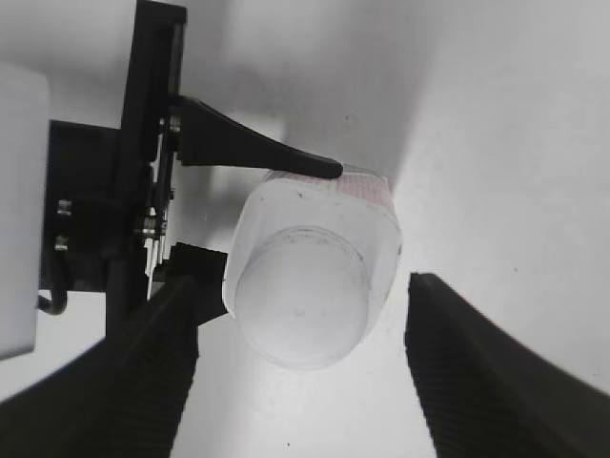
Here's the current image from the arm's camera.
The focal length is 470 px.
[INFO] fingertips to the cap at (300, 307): 1.1 cm
